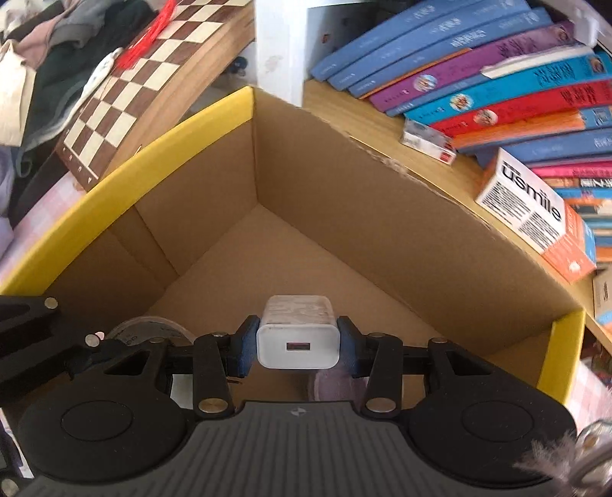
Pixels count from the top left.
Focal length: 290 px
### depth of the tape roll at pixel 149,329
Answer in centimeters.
roughly 16.0 centimeters

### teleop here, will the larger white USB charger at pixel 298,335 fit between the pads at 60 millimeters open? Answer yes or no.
yes

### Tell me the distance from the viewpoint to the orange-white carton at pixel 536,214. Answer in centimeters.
roughly 18.2 centimeters

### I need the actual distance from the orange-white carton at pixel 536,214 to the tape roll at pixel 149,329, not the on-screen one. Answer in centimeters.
roughly 31.3 centimeters

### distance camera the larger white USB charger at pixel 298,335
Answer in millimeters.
roughly 120 millimeters

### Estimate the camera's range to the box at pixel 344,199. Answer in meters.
roughly 0.171 meters

